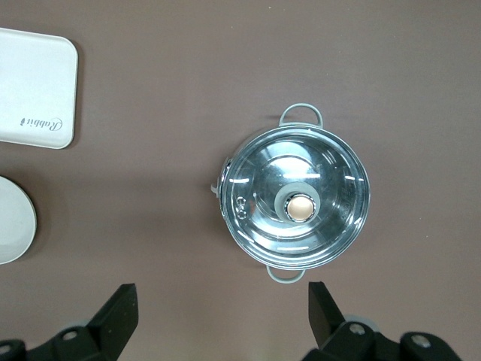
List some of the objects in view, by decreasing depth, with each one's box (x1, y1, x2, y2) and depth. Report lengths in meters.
- white round plate: [0, 177, 36, 265], 0.620 m
- white rectangular board: [0, 28, 78, 149], 0.581 m
- pot with glass lid: [212, 103, 370, 283], 0.430 m

